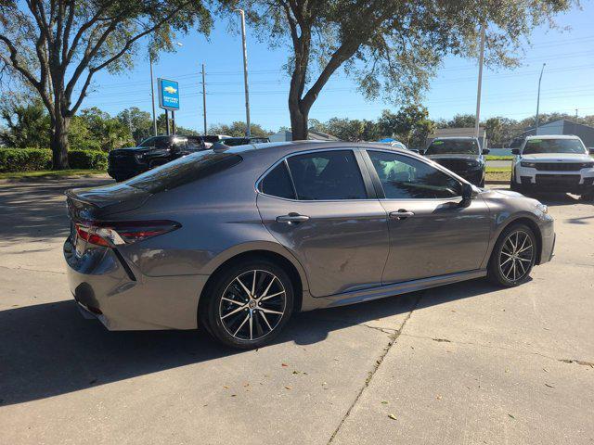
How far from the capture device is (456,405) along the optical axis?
9.10 feet

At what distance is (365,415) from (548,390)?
4.11 feet

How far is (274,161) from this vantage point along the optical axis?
12.0ft

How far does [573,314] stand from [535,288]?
0.74 metres

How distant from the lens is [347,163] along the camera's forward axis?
3994mm

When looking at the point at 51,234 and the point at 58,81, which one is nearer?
the point at 51,234

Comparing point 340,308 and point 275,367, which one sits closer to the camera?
point 275,367

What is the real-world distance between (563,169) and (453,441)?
35.9 feet

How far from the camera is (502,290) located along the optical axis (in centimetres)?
484

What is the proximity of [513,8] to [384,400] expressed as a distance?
14.3 meters

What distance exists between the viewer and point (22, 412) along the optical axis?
267 centimetres

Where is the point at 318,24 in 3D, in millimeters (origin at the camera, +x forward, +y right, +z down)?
(15656, 750, -6810)

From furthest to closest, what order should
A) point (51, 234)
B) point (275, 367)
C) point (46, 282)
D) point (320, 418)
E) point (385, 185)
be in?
point (51, 234), point (46, 282), point (385, 185), point (275, 367), point (320, 418)

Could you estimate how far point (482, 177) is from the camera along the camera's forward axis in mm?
12086

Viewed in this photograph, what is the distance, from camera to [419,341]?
3633 millimetres

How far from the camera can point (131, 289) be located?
9.96ft

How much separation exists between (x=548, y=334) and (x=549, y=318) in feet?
1.27

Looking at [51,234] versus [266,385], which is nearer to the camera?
[266,385]

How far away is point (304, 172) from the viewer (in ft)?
12.4

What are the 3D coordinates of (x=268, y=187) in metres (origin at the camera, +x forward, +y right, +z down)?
(3.56, -0.22, -0.27)

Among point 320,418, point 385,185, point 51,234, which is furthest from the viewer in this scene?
point 51,234

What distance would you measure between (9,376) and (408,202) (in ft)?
11.0

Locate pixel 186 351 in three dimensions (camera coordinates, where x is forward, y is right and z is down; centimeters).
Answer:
(347, -85, 99)
